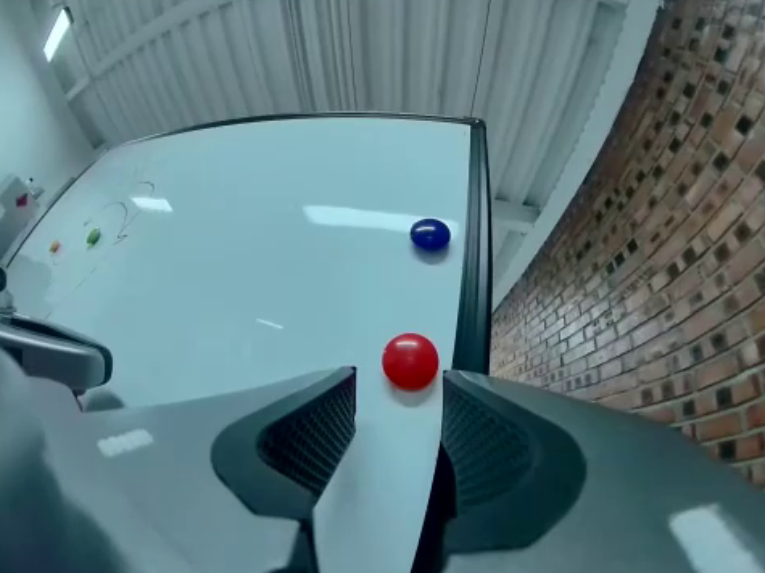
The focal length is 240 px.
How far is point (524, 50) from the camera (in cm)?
98.5
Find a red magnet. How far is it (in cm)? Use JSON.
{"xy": [411, 361], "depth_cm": 11.9}
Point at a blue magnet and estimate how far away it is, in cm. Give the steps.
Pixel: (430, 235)
Edges: (409, 235), (450, 235)
Apparent size = 450 - 409 = 41 px
Actual size ≈ 2.9 cm
Depth = focal length · actual size / apparent size = 240 · 2.9 / 41 = 17.0 cm
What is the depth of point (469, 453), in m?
0.074
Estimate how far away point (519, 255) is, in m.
1.765
